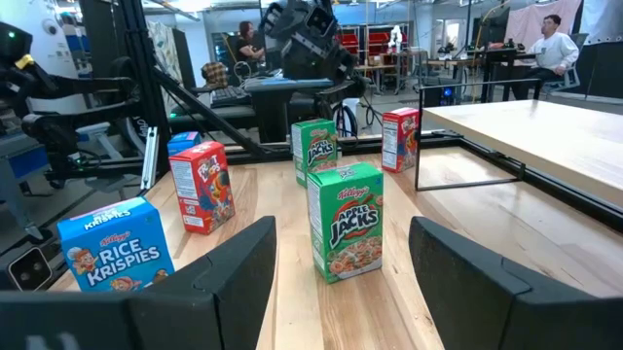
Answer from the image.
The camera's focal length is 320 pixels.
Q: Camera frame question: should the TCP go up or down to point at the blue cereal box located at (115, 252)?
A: Down
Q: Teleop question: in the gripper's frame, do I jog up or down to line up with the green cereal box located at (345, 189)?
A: Down
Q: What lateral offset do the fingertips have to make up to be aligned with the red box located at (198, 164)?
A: Left by 17.4 cm
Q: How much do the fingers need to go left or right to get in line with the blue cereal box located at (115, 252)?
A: Left by 18.2 cm
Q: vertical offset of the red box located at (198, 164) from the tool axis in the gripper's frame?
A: Down by 8.0 cm
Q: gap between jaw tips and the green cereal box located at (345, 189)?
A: Around 20.9 cm
